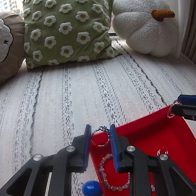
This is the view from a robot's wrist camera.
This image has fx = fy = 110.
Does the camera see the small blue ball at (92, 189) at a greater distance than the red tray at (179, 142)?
no
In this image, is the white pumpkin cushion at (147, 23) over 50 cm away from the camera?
no
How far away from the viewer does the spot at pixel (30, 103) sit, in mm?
About 288 mm from the camera.
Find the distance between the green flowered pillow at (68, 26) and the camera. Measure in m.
Around 0.309 m.
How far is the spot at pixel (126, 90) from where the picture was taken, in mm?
Around 304 mm.
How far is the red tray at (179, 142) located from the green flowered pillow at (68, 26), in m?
The distance is about 0.472 m.
